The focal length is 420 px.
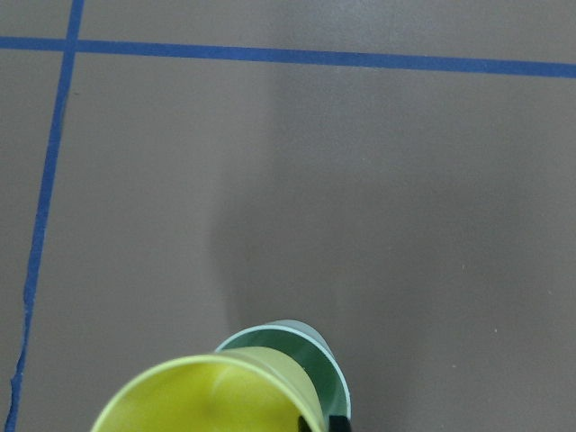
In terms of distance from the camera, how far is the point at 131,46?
319 mm

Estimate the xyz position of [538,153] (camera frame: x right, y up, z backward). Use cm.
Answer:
(17.1, 4.2, -28.3)

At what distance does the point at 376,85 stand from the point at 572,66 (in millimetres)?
135

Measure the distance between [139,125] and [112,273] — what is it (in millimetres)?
112

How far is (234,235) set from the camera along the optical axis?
29.9cm

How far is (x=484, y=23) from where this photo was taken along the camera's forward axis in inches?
11.56

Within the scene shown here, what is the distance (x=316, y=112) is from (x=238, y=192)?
8.0 cm

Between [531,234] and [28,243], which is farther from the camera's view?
[28,243]

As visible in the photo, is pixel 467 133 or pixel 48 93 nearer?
pixel 467 133

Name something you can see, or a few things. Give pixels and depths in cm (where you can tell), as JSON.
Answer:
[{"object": "yellow cup", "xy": [208, 396], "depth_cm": 19.1}, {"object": "green cup", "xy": [319, 364]}]

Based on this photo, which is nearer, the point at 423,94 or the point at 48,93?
the point at 423,94

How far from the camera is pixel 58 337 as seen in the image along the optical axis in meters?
0.305

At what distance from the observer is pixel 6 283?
1.026 feet

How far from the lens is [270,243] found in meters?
0.296

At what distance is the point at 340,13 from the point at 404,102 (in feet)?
0.267

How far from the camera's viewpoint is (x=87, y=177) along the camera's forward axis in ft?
1.029

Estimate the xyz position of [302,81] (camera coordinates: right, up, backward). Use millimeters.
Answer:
(11, 97, -303)

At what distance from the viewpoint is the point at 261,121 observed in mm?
304
